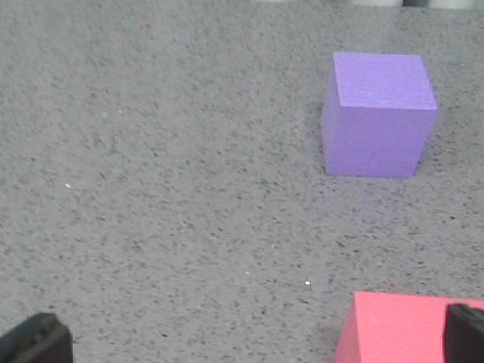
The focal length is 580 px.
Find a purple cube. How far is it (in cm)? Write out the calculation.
Position in the image: (380, 109)
Opposite edges: (376, 176), (381, 54)
Size in pixels = sqrt((381 - 376)^2 + (176 - 54)^2) = 122 px
True size ≈ 8.2 cm
Depth = focal length * true size / size in pixels = 580 * 8.2 / 122 = 39.0 cm
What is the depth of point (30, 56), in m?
0.479
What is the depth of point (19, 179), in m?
0.385
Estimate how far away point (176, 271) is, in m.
0.342
